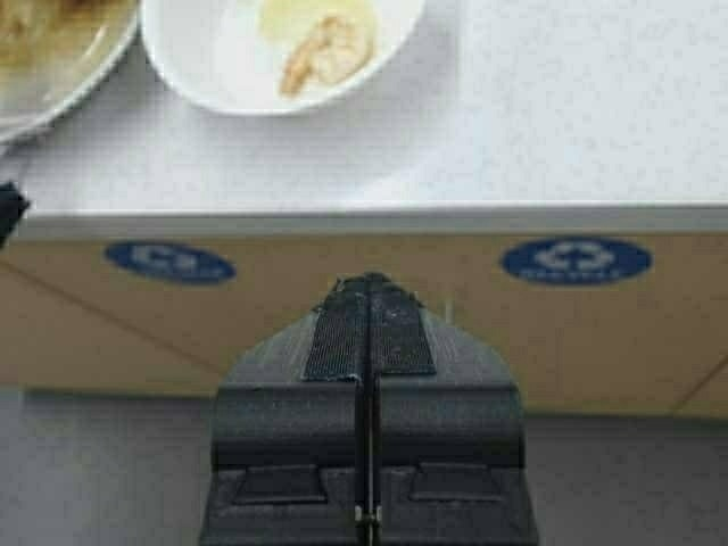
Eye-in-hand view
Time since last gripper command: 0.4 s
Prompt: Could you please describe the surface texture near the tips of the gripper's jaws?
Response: The dark pads near the tips are covered in fine parallel ridges.

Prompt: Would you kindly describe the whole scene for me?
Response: A black two-jawed gripper points toward a pale countertop above tan cabinet fronts with blue stickers. On the counter is a white bowl holding a shrimp and something yellowish, with part of another dish containing something brownish at the upper left. A grey floor is visible below the cabinets.

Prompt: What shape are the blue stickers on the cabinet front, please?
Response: They look oval.

Prompt: The shrimp at (324, 51) and the point at (192, 482): how much farther off is the second one?
Response: 84.8 centimetres

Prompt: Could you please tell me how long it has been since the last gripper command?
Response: 0.4 s

